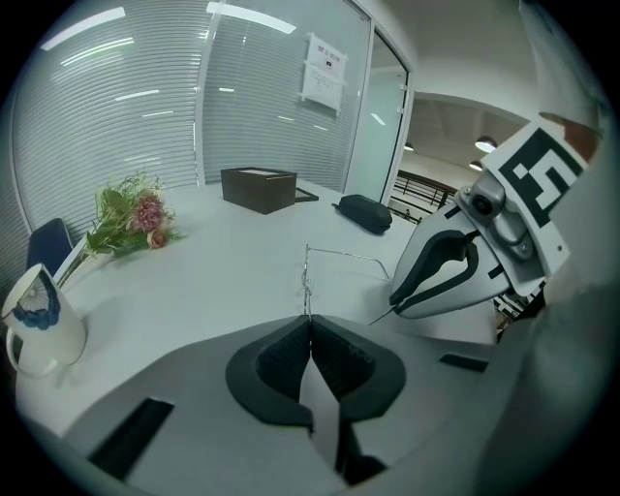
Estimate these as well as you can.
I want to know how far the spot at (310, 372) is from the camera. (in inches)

4.2 in.

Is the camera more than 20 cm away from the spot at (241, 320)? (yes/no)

no

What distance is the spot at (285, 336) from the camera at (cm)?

It's about 7.2 cm away.

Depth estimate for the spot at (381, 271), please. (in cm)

I'd say 22.3 cm.

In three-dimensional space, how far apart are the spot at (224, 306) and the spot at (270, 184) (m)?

0.282 m

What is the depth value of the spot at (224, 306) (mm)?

Roughly 141 mm.

